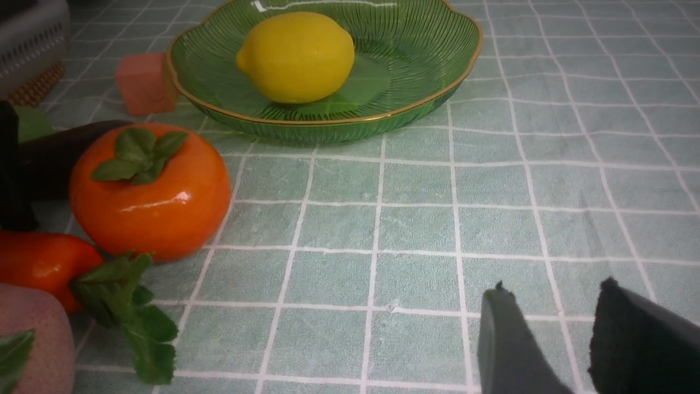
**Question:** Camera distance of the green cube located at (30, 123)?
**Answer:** Approx. 34.9 centimeters.

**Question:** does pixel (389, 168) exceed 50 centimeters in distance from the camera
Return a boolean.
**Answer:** False

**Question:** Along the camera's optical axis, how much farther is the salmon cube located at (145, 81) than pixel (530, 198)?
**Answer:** Approx. 7.0 centimeters.

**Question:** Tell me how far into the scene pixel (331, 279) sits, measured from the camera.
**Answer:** Approx. 27.9 centimeters.

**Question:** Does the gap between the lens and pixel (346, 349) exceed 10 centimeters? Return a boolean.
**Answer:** True

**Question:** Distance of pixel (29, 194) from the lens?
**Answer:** Approx. 32.4 centimeters.

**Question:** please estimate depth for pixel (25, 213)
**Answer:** Approx. 28.1 centimeters.

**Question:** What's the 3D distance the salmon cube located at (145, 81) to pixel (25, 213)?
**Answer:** Approx. 14.9 centimeters.

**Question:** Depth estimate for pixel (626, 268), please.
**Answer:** Approx. 27.5 centimeters.

